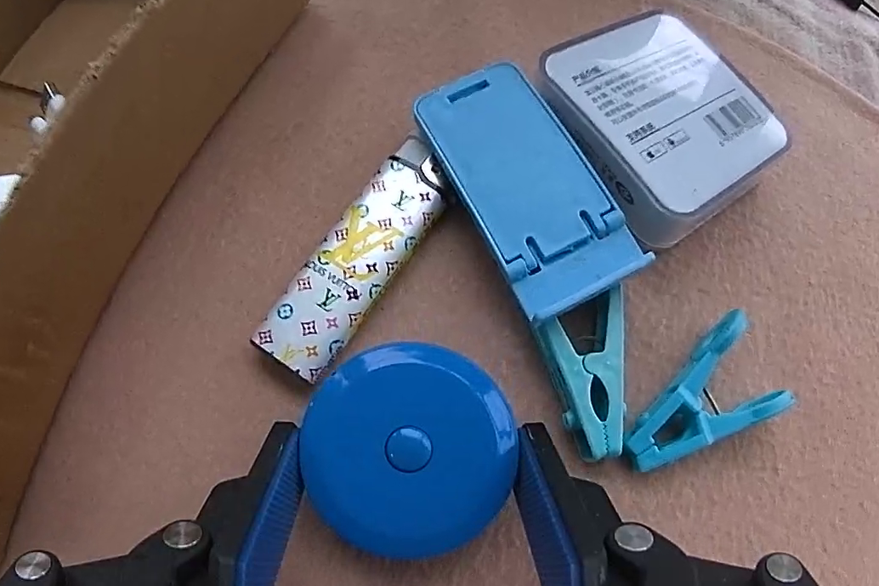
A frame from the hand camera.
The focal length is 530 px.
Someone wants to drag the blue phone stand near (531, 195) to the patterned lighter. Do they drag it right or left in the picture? left
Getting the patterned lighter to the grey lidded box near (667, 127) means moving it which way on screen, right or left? right
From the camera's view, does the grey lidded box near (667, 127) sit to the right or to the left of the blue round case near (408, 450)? right
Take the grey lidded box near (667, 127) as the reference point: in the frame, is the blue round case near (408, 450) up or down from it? down
